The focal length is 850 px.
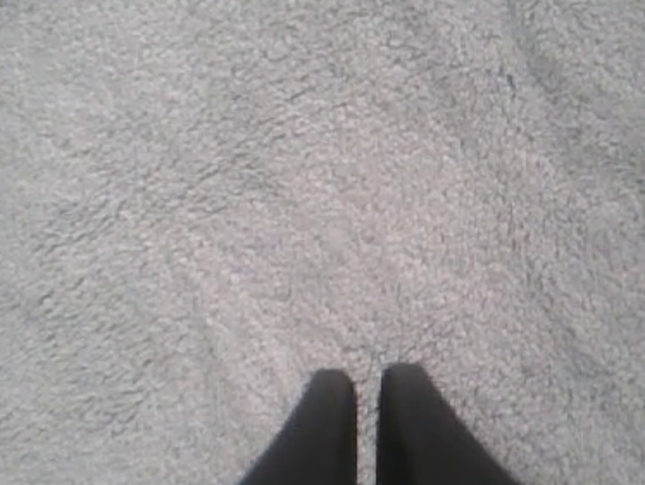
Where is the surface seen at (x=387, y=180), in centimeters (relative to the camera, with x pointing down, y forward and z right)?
(-1.4, 18.5, 1.4)

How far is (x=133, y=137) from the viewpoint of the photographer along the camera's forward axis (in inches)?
7.99

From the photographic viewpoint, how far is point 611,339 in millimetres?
171

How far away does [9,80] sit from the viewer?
0.21 metres

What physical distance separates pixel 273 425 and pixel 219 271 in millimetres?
36

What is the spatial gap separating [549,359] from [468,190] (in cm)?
3.9

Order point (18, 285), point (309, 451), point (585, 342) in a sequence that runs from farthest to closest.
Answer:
point (18, 285) → point (585, 342) → point (309, 451)

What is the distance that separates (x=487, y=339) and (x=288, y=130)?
0.06 meters

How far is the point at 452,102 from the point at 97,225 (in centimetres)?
8.8

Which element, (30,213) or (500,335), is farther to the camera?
(30,213)

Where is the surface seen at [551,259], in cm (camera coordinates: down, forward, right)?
(0.4, 17.5, 4.8)

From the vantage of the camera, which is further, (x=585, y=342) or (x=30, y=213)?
(x=30, y=213)

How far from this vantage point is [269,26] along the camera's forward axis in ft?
0.64

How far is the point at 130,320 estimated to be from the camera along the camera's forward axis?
0.20m

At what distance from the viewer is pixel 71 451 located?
0.20 m

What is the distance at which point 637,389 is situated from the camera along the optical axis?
6.64 inches

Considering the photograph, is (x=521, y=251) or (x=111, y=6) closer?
(x=521, y=251)

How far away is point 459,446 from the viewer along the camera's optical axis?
3.58 inches

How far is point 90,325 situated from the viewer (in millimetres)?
201

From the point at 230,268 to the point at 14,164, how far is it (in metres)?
0.06

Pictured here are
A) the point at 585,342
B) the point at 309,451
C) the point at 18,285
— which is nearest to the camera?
the point at 309,451

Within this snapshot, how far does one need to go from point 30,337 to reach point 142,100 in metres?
0.06

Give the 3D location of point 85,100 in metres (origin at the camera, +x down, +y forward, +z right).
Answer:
(-0.034, 0.208, -0.057)
